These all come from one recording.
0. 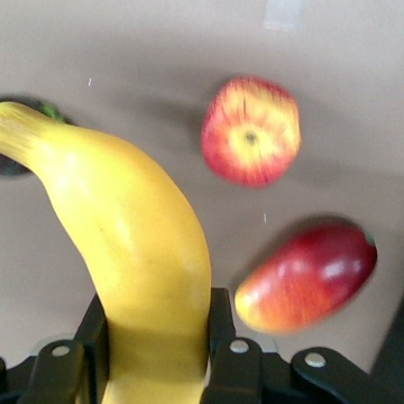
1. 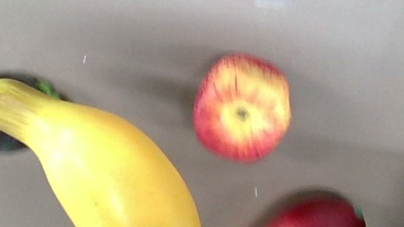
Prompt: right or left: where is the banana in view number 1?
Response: Left

